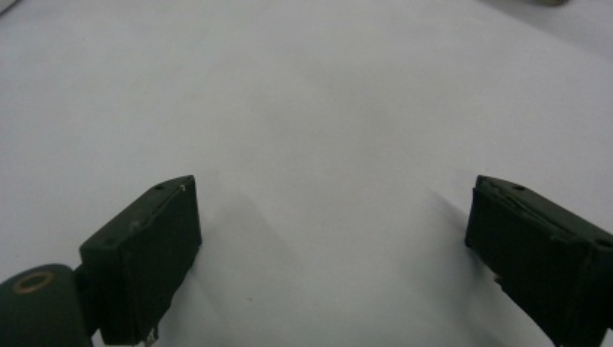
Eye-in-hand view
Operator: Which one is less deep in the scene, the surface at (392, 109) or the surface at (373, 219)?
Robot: The surface at (373, 219)
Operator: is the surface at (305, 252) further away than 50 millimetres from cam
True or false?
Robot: True
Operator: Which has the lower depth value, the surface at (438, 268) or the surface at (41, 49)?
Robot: The surface at (438, 268)
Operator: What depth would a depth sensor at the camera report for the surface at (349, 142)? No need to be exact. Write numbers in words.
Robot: One hundred sixteen millimetres
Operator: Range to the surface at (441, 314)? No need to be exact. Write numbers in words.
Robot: Ninety millimetres
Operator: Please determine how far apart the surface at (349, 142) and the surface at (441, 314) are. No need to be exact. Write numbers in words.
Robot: Sixty-three millimetres
